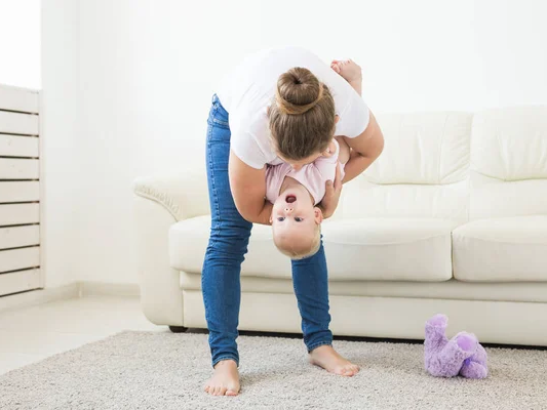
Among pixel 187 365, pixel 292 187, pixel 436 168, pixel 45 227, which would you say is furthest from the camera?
pixel 45 227

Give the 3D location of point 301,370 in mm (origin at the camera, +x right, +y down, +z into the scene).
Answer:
(78, 465, 1981)

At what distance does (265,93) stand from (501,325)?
44.8 inches

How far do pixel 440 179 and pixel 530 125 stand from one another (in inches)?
15.6

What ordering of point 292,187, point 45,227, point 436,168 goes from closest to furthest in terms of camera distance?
point 292,187 → point 436,168 → point 45,227

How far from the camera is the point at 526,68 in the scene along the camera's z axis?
9.87ft

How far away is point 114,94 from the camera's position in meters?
3.61

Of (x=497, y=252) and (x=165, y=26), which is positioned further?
(x=165, y=26)

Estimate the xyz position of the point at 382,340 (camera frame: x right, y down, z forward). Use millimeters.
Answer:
(372, 465, 2414)

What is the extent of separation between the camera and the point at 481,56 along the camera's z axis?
3.07 meters

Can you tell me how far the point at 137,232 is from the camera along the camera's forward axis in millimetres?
2627

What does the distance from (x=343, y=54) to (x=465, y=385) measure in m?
1.85

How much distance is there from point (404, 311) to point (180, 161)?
1.60m

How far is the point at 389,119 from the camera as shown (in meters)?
2.92

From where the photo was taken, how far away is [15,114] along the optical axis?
3.23 metres

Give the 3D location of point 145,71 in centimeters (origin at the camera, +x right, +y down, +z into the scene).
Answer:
(-65, -68, 357)

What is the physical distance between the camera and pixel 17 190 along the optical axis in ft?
10.6

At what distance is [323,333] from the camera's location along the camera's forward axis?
2012mm

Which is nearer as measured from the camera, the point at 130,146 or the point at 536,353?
the point at 536,353

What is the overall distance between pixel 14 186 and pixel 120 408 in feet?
6.06

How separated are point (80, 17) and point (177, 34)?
0.55 m

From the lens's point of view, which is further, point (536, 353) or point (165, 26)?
point (165, 26)

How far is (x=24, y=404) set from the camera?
171cm
